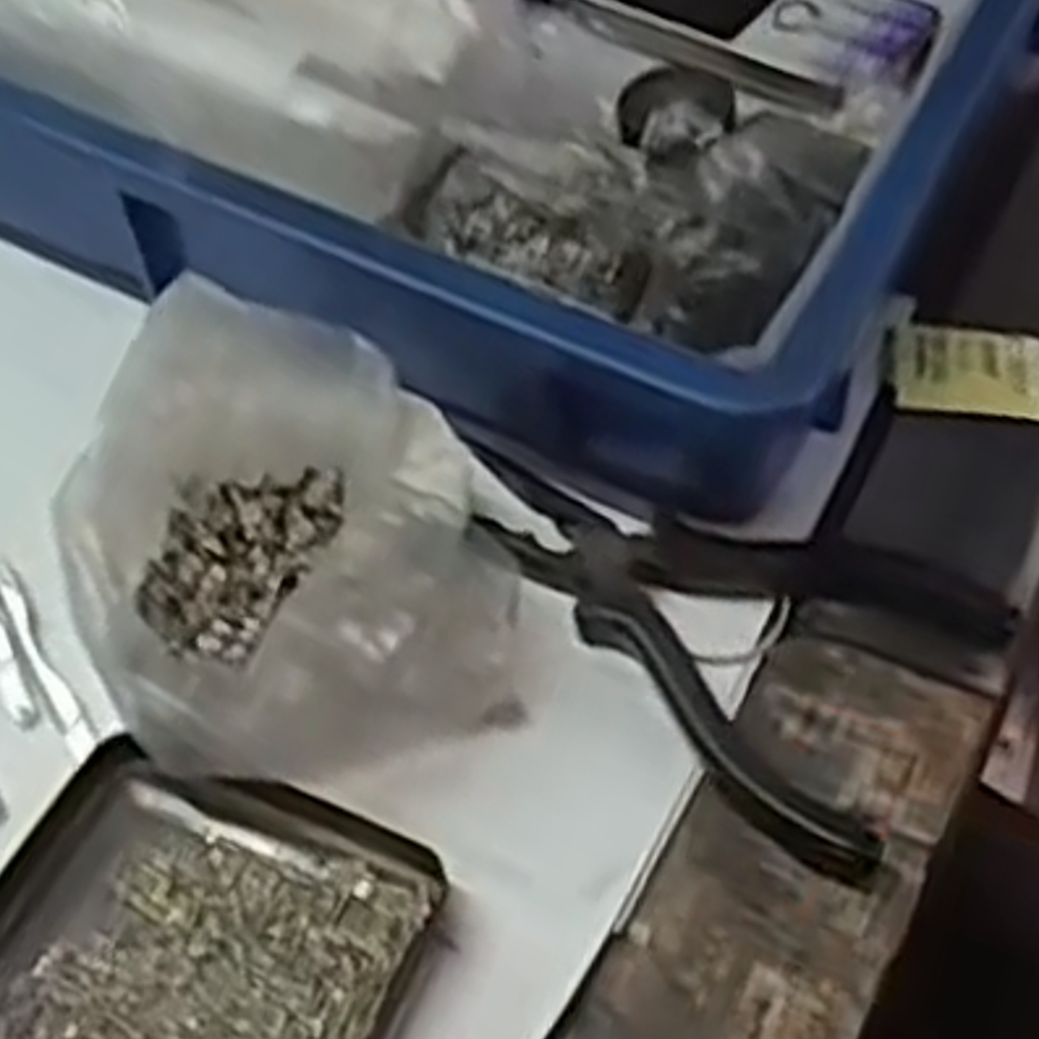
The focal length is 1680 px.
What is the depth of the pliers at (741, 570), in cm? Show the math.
Edge pixels: (469, 440), (864, 884)
True size across the line of sight ≈ 15.2 cm
Size in pixels = sqrt((864 - 469)^2 + (884 - 440)^2) = 594 px
Distance = focal length * true size / size in pixels = 1680 * 15.2 / 594 = 43.0 cm
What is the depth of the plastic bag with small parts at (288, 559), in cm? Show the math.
Edge pixels: (196, 274), (196, 777)
True size across the line of sight ≈ 12.7 cm
Size in pixels = 777 - 274 = 503 px
Distance = focal length * true size / size in pixels = 1680 * 12.7 / 503 = 42.4 cm
